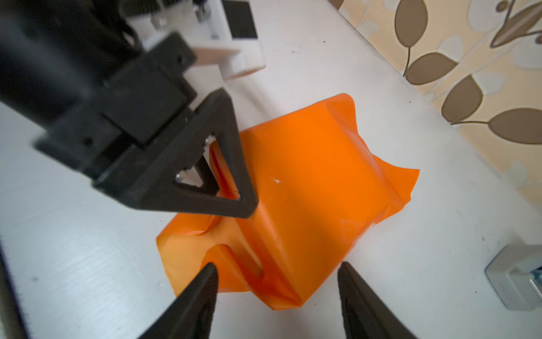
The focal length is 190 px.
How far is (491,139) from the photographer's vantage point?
443 mm

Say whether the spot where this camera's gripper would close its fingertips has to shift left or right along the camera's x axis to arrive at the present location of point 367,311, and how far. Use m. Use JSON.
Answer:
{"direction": "right", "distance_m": 0.031}

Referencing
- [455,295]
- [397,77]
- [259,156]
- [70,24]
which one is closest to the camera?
[70,24]

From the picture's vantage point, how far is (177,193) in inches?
3.87

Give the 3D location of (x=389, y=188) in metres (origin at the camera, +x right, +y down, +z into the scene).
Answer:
(0.130, 0.024, 0.215)

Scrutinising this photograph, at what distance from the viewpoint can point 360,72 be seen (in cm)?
46.7

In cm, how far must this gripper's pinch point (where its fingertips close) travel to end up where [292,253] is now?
5.4

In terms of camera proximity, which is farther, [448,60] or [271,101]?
[448,60]

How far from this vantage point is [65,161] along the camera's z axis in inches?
2.70

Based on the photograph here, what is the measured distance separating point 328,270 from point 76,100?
0.567 ft

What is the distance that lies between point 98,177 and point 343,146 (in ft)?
0.659

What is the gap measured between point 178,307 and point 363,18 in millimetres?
717

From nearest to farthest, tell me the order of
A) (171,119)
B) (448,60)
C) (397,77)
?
1. (171,119)
2. (448,60)
3. (397,77)

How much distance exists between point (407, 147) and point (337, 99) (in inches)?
9.17

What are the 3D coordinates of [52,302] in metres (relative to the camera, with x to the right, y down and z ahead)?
(-0.173, 0.099, 0.148)

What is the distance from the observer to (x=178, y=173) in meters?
0.095

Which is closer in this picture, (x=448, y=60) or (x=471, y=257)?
(x=471, y=257)

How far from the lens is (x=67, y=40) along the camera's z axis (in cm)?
6.4

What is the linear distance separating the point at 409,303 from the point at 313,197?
0.202 meters

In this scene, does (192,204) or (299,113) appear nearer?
(192,204)

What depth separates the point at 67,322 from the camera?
14.6cm

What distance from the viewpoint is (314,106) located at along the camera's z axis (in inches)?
8.85

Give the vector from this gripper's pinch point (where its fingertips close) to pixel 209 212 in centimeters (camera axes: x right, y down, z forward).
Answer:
(-4.2, -2.4, 2.3)

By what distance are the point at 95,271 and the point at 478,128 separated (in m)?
0.723

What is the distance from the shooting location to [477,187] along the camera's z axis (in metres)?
0.401

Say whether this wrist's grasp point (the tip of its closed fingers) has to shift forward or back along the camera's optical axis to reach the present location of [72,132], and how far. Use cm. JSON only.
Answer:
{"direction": "back", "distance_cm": 3.0}

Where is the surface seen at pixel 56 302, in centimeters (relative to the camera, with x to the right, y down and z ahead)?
(-17.2, 10.0, 14.9)
